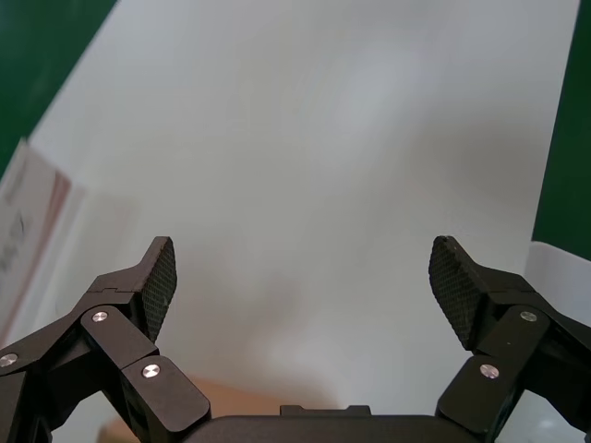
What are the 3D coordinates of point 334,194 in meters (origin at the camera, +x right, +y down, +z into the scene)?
(0.046, -0.033, 0.486)

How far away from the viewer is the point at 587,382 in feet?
0.325

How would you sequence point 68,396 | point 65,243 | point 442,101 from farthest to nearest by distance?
point 442,101, point 65,243, point 68,396

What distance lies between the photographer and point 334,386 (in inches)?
17.10

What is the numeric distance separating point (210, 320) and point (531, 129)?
1.605ft

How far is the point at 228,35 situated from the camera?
501 mm

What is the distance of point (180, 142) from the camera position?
1.487 ft

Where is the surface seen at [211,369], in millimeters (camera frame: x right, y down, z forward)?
(-87, 152, 405)

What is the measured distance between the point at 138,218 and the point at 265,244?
0.140 m

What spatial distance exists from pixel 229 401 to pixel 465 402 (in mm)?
368

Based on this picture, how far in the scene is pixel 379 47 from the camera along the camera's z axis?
55.0cm

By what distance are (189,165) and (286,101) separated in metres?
0.147

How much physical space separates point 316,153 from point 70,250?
11.60 inches

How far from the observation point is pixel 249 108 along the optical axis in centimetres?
48.4

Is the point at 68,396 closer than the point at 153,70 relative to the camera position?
Yes

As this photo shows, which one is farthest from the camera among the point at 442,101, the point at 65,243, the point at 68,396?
the point at 442,101

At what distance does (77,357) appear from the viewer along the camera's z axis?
0.095 m

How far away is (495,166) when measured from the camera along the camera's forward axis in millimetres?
540

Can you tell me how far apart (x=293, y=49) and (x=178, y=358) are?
0.398 metres

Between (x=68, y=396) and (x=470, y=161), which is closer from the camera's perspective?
(x=68, y=396)

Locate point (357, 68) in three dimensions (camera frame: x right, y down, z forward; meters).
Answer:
(0.081, -0.201, 0.535)

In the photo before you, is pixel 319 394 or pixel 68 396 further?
pixel 319 394

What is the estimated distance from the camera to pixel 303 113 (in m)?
0.500
